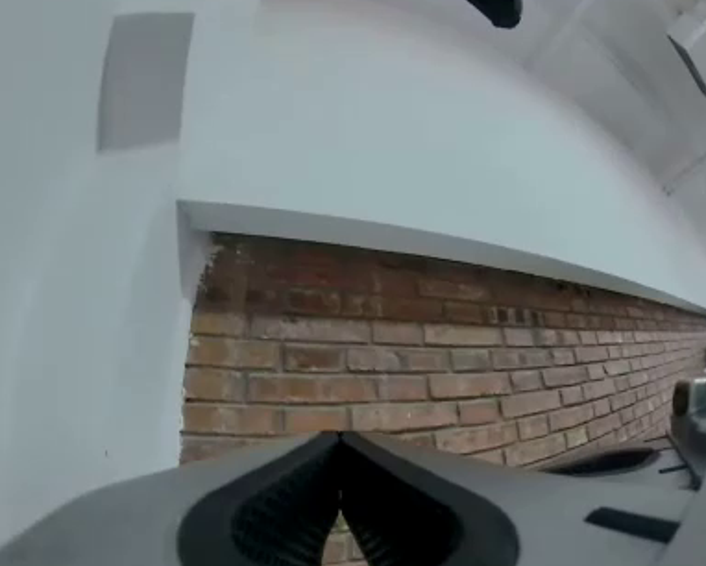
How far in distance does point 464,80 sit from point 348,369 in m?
1.136

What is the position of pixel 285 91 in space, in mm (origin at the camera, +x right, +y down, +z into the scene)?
(-148, -438, 557)

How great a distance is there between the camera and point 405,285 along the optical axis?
63.7cm

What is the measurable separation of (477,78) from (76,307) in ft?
4.814

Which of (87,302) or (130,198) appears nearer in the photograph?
(87,302)

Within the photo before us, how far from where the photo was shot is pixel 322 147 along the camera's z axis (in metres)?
0.516

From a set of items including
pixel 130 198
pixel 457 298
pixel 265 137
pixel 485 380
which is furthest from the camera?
pixel 457 298

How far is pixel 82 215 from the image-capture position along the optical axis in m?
0.285

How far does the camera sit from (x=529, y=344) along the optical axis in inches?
26.67

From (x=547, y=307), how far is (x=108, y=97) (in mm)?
1146

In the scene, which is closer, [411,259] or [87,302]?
[87,302]

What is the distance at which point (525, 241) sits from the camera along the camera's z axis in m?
0.606

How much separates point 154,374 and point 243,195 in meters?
0.309

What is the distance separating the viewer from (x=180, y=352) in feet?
1.379

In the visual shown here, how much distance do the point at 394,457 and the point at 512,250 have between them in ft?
2.092

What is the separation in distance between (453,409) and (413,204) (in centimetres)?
43.0

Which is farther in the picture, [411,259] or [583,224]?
[583,224]

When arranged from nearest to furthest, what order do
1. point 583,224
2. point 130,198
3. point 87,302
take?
point 87,302 → point 130,198 → point 583,224

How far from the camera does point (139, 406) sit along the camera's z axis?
28.0 cm

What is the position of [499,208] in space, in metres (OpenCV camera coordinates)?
(0.351, -0.180, 0.620)

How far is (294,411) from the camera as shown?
0.454 meters

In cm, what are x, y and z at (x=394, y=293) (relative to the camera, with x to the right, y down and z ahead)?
(9.3, 2.2, 62.0)

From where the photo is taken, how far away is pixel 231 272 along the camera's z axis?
1.735ft
